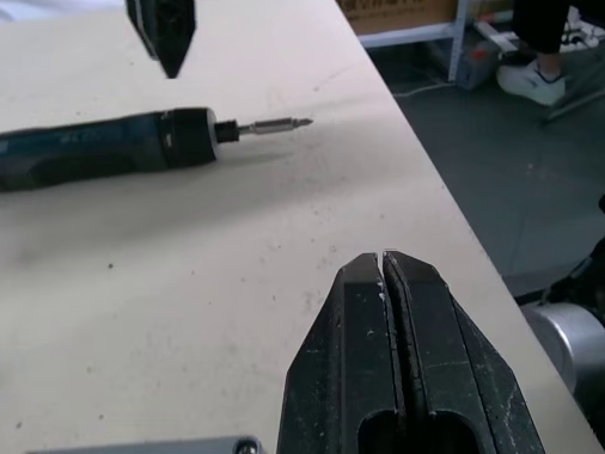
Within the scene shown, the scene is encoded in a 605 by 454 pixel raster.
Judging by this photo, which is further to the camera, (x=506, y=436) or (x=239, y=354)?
(x=239, y=354)

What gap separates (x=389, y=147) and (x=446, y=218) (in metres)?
0.075

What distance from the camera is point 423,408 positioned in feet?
0.193

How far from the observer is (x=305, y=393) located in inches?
2.44

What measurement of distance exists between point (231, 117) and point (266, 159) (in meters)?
0.060

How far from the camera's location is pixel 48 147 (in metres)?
0.311

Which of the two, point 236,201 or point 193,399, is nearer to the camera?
point 193,399

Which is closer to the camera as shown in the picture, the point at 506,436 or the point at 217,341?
the point at 506,436

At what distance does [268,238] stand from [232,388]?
0.093m

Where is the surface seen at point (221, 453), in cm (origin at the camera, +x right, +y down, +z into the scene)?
(-2.4, 6.9, 14.4)

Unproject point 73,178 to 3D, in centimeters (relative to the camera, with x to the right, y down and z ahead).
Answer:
(-15.3, -3.2, 32.5)

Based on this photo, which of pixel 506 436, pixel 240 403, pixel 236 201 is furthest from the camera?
pixel 236 201

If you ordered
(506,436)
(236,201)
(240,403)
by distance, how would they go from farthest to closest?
(236,201) → (240,403) → (506,436)

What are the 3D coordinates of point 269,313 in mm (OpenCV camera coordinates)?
(-17, 45, 247)

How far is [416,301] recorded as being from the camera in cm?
7.1

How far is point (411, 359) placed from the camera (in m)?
0.064

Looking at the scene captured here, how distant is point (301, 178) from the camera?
12.39 inches

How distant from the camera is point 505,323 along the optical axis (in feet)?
0.748

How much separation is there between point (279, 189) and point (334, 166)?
0.041 m

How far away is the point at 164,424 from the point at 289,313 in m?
0.077

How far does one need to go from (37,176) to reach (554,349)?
378 millimetres

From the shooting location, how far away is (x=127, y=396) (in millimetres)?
225

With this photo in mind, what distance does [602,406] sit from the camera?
1.036ft
